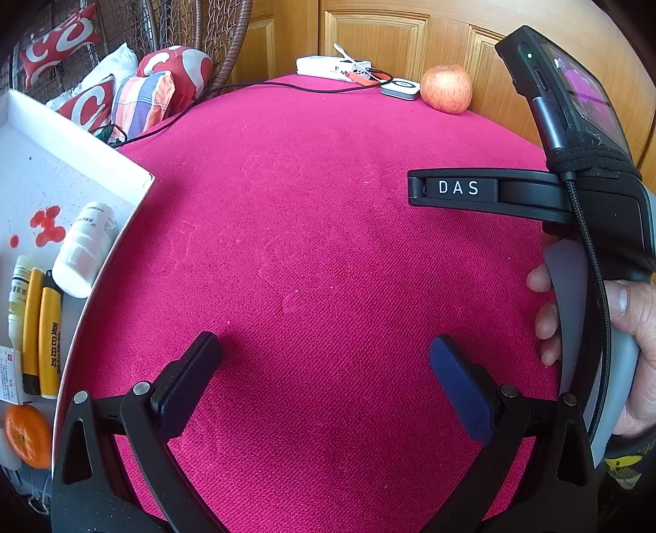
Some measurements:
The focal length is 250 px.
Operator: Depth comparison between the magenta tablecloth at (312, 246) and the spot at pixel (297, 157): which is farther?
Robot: the spot at pixel (297, 157)
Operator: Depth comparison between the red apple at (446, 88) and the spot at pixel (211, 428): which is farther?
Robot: the red apple at (446, 88)
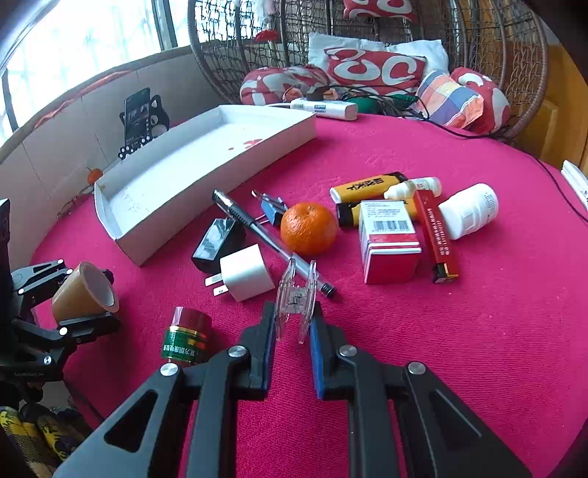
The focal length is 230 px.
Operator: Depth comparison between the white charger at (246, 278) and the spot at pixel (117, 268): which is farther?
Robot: the spot at pixel (117, 268)
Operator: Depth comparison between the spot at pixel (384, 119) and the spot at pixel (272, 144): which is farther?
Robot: the spot at pixel (384, 119)
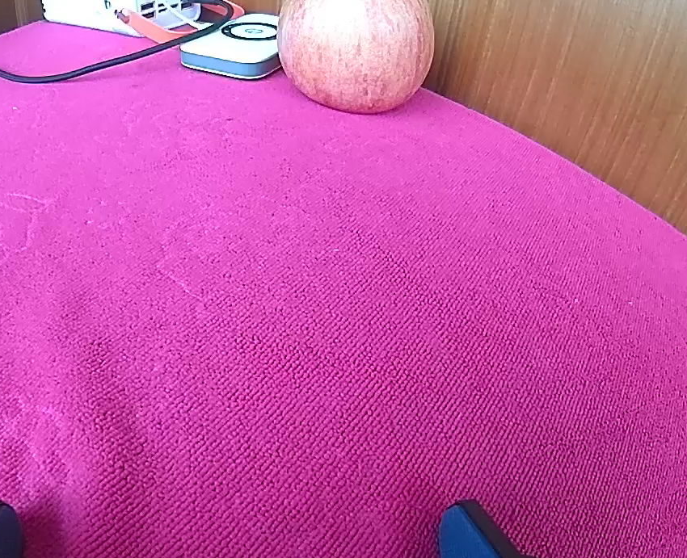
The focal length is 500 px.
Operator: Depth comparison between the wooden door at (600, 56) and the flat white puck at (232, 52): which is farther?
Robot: the flat white puck
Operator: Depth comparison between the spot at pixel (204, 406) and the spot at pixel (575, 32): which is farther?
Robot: the spot at pixel (575, 32)
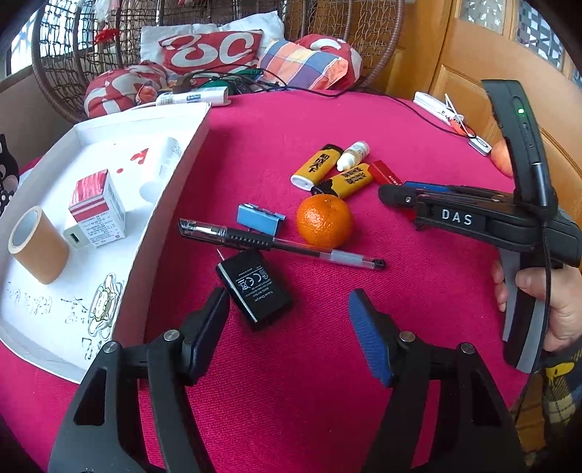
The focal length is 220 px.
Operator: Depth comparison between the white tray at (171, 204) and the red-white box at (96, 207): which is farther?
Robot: the white tray
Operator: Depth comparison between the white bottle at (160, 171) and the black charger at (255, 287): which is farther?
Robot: the white bottle
